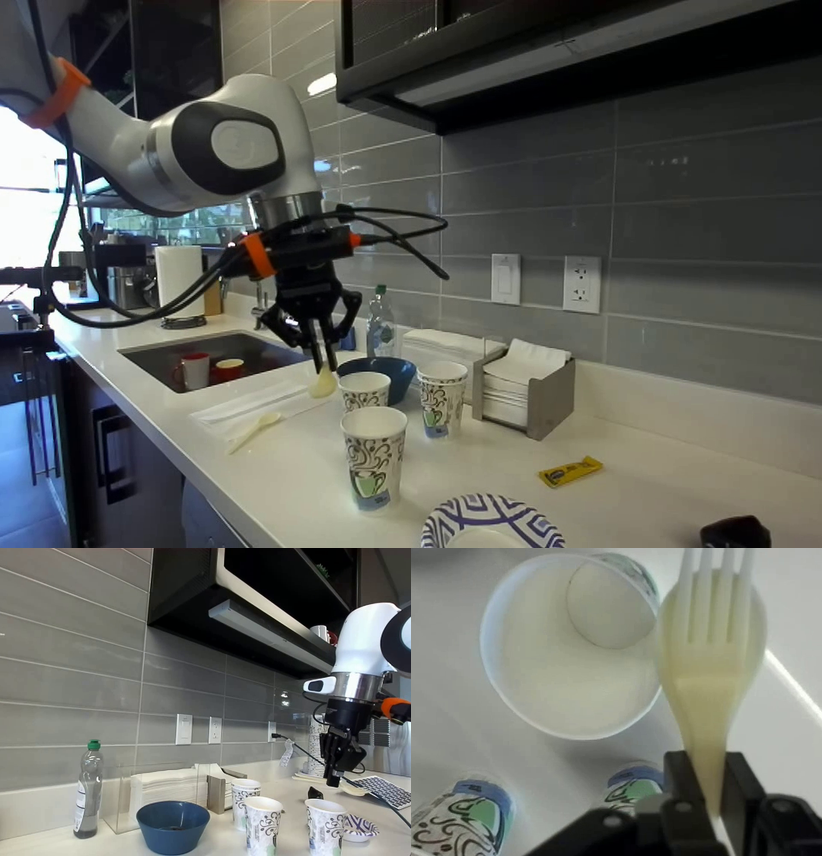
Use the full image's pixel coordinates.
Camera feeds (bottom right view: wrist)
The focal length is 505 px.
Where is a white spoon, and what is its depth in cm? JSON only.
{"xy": [669, 627], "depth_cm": 18.4}
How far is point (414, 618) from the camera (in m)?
0.358
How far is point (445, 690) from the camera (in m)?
0.379
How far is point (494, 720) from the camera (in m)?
0.383
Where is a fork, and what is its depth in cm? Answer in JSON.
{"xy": [709, 660], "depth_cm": 17.9}
